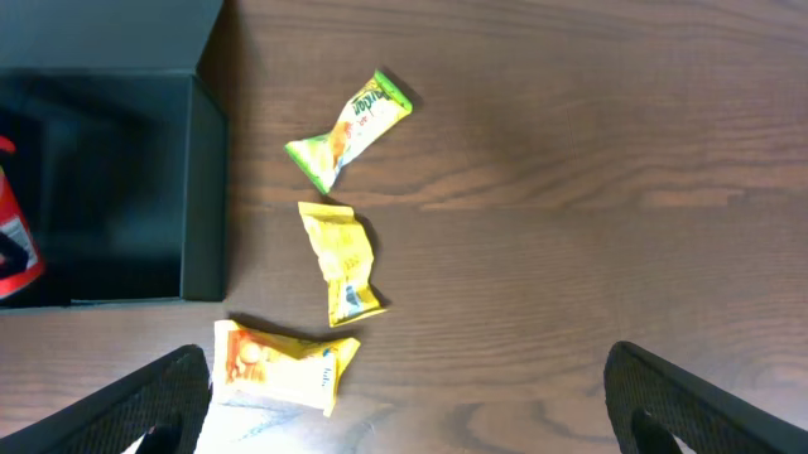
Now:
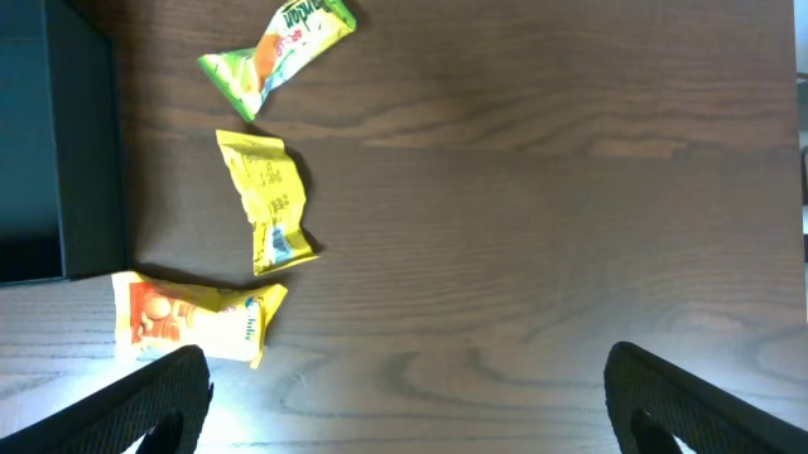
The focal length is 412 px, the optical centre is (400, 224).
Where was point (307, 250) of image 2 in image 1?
[375, 304]
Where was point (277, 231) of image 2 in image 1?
[349, 287]
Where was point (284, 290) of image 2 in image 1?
[356, 343]
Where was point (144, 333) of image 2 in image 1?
[237, 375]
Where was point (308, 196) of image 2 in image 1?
[375, 255]
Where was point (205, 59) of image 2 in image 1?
[290, 145]
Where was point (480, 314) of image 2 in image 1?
[541, 366]
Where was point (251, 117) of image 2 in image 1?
[327, 190]
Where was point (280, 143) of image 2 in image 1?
[351, 210]
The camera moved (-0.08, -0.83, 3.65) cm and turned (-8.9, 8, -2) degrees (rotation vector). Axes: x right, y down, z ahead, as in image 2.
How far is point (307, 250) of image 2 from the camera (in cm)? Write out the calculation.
Same point in image 1: (375, 304)
Lens distortion: small
Corrected for the turn = (375, 304) rotated by (8.9, -8, 2) degrees = (316, 238)
Shift in y = 238 - 250 = -12 px
Pixels from centre = 238 - 224 = 14 px
Depth = (focal length * move down - pixels from centre * move ahead) / shift = (412 * (-0.83) - 14 * 3.65) / (-12) = (-341.96 - 51.1) / (-12) = -393.06 / (-12) = 32.8 cm
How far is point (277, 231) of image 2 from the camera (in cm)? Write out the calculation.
Same point in image 1: (349, 287)
Lens distortion: small
Corrected for the turn = (349, 287) rotated by (8.9, -8, 2) degrees = (289, 220)
Shift in x = 289 - 277 = 12 px
Pixels from centre = 289 - 400 = -111 px
Depth = (focal length * move right - pixels from centre * move ahead) / shift = (412 * (-0.08) - (-111) * 3.65) / 12 = (-32.96 - (-405.15)) / 12 = 372.19 / 12 = 31.0 cm
